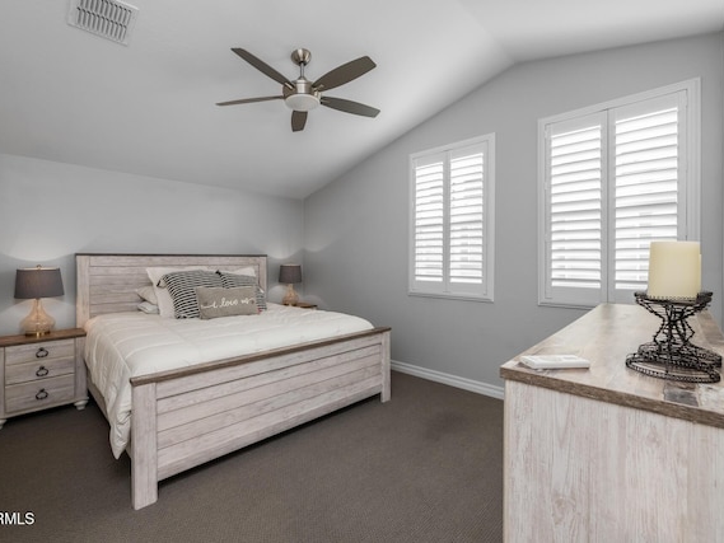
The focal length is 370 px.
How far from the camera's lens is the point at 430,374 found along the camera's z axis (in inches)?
153

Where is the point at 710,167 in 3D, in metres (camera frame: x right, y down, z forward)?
(2.20, -0.66, 2.43)

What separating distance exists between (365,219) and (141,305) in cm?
254

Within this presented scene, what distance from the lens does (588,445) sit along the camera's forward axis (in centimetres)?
86

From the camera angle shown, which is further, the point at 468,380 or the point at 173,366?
the point at 468,380

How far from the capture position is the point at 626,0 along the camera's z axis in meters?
2.24

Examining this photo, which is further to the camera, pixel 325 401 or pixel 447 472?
pixel 325 401

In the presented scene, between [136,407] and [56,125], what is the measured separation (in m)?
2.43

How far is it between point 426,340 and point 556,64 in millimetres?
2699

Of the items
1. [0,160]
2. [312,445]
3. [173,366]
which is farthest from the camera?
[0,160]

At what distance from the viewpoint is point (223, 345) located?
7.59 feet

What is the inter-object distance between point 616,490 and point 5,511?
2.65 m

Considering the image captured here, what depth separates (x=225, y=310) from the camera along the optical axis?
3229 millimetres

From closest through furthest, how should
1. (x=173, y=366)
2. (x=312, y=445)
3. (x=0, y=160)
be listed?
(x=173, y=366)
(x=312, y=445)
(x=0, y=160)

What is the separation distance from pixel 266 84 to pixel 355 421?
2684 mm

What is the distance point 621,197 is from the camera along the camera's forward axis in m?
2.74

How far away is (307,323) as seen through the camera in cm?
296

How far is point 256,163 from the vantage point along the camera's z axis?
4.05 m

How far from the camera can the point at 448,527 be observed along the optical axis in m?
1.80

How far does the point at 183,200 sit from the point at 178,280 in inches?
47.2

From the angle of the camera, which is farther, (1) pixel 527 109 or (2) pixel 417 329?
(2) pixel 417 329

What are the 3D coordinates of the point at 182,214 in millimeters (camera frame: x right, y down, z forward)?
(-2011, -638, 4113)

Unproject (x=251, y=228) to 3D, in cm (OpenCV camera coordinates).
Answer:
(-142, -55, 473)
